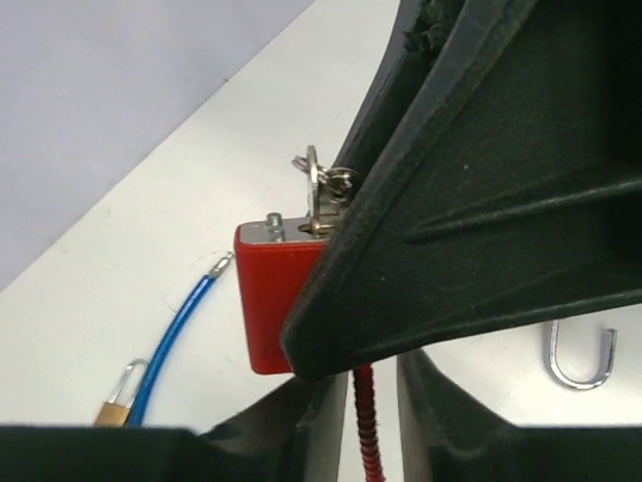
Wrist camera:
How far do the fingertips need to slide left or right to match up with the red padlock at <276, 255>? 1.6cm to the left
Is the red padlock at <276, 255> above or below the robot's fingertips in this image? above
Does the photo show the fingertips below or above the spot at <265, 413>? above
